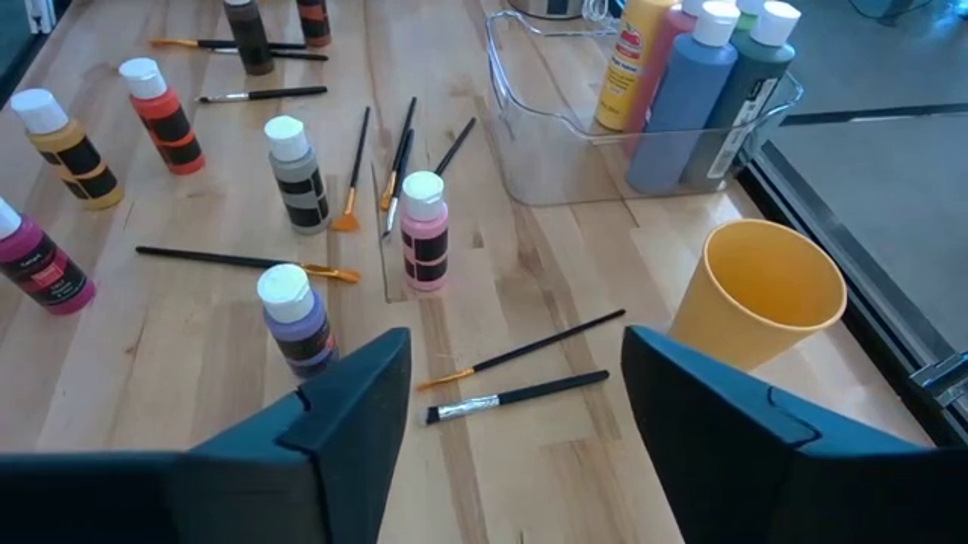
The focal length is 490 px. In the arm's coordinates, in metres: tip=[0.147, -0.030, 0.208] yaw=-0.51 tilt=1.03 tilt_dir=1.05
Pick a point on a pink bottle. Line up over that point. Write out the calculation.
Pink bottle: at (424, 227)
Spot straight below the gripper: (491, 539)
Offset right in the image ≈ -0.047 m
Offset up in the image ≈ 0.174 m
Image right, in the arm's axes = (cos(yaw), sin(yaw)) = (cos(-0.51), sin(-0.51)) = (0.873, -0.488)
Image up, in the arm's axes = (-sin(yaw), cos(yaw)) = (0.488, 0.873)
Move = offset right × image right + offset up × image up = -0.047 × (0.873, -0.488) + 0.174 × (0.488, 0.873) = (0.044, 0.175) m
Goal = tip + move = (0.147, -0.030) + (0.044, 0.175) = (0.191, 0.145) m
Length of the move = √(0.044² + 0.175²) = 0.180 m
Lined up before moving (within 0.02 m)? 0.180 ≥ 0.02, so no
